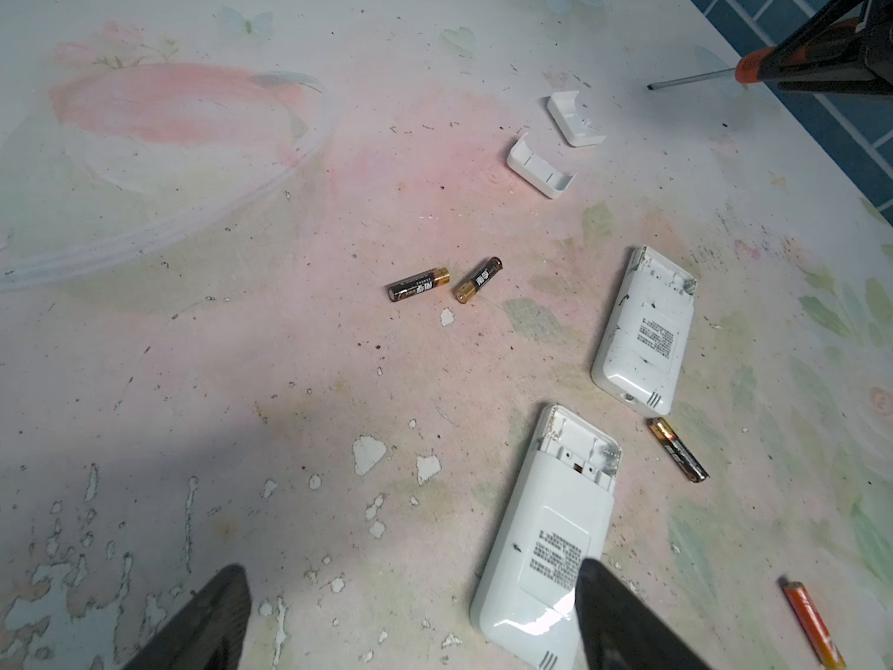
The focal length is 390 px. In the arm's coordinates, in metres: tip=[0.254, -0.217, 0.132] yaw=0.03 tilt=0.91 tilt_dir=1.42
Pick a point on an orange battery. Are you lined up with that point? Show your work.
Orange battery: pixel (811, 620)
Where the gripper would land if lowered straight down: (348, 559)
Offset right in the picture: about 0.281 m
Offset up in the picture: about -0.035 m
Picture right, in the arm's axes = (cos(yaw), sin(yaw)) = (cos(0.03), sin(0.03)) = (1.000, 0.030)
Picture up, in the arm's axes = (-sin(yaw), cos(yaw)) = (-0.030, 1.000)
Move = offset right * picture right + offset up * picture up = 0.281 * (1.000, 0.030) + (-0.035) * (-0.030, 1.000) = (0.282, -0.027) m
Goal = tip + move = (0.254, -0.217) + (0.282, -0.027) = (0.536, -0.244) m
Length of the move = sqrt(0.282^2 + (-0.027)^2) = 0.283 m
Lined up (within 0.02 m)? 0.283 >= 0.02, so no
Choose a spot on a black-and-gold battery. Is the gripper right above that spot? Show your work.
Black-and-gold battery: pixel (418, 284)
Where the gripper would land if lowered straight down: (348, 559)
Offset right in the picture: about 0.037 m
Offset up in the picture: about 0.153 m
Picture right, in the arm's axes = (cos(yaw), sin(yaw)) = (cos(0.03), sin(0.03)) = (1.000, 0.030)
Picture up, in the arm's axes = (-sin(yaw), cos(yaw)) = (-0.030, 1.000)
Move = offset right * picture right + offset up * picture up = 0.037 * (1.000, 0.030) + 0.153 * (-0.030, 1.000) = (0.032, 0.154) m
Goal = tip + move = (0.254, -0.217) + (0.032, 0.154) = (0.286, -0.063) m
Length of the move = sqrt(0.032^2 + 0.154^2) = 0.157 m
Lined up (within 0.02 m)? 0.157 >= 0.02, so no
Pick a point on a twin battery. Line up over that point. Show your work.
Twin battery: pixel (478, 280)
Where the gripper would land if lowered straight down: (348, 559)
Offset right in the picture: about 0.079 m
Offset up in the picture: about 0.161 m
Picture right, in the arm's axes = (cos(yaw), sin(yaw)) = (cos(0.03), sin(0.03)) = (1.000, 0.030)
Picture up, in the arm's axes = (-sin(yaw), cos(yaw)) = (-0.030, 1.000)
Move = offset right * picture right + offset up * picture up = 0.079 * (1.000, 0.030) + 0.161 * (-0.030, 1.000) = (0.074, 0.163) m
Goal = tip + move = (0.254, -0.217) + (0.074, 0.163) = (0.328, -0.054) m
Length of the move = sqrt(0.074^2 + 0.163^2) = 0.179 m
Lined up already (within 0.02 m)? 0.179 >= 0.02, so no
